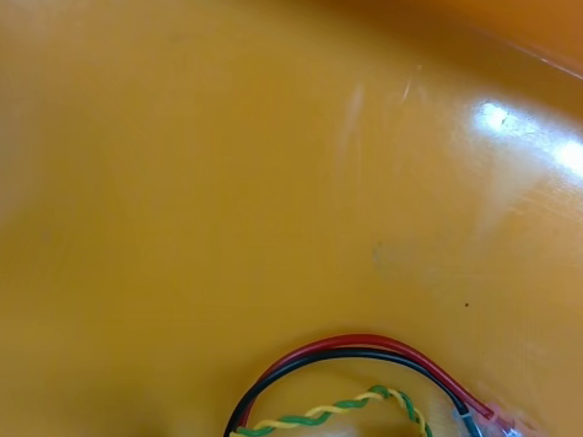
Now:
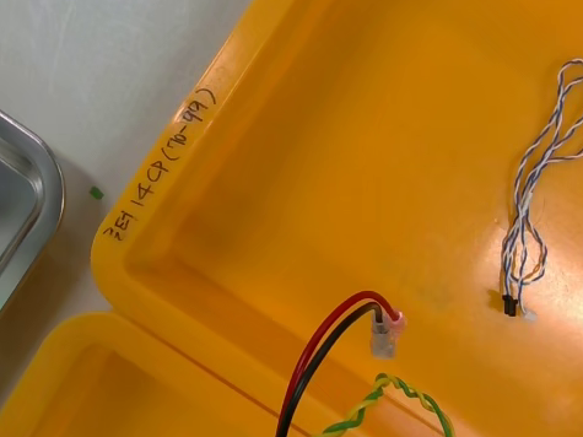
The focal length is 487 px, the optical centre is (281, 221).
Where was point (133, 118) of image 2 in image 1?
out of view
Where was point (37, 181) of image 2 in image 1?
out of view
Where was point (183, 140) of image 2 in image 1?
out of view
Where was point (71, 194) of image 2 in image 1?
out of view
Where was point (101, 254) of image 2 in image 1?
out of view
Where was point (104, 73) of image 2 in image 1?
out of view
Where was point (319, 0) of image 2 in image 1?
out of view
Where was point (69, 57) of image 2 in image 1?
out of view
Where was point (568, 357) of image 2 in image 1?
out of view
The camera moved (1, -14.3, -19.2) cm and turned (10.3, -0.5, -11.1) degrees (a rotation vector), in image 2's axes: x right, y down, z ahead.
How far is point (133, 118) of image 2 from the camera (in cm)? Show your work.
Match in image 1: out of view, so can't triangulate
Estimated depth ~ 28.1 cm
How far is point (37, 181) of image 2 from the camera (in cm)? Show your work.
Match in image 1: out of view, so can't triangulate
Estimated depth ~ 27.6 cm
